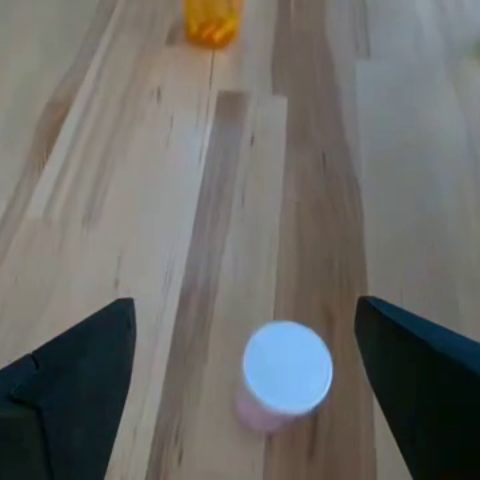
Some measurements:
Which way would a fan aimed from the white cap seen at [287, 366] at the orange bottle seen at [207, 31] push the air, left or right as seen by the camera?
Left.
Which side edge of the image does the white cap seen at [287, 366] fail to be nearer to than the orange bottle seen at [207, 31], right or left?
Left.
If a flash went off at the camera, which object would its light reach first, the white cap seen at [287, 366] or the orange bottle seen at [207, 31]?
The white cap.
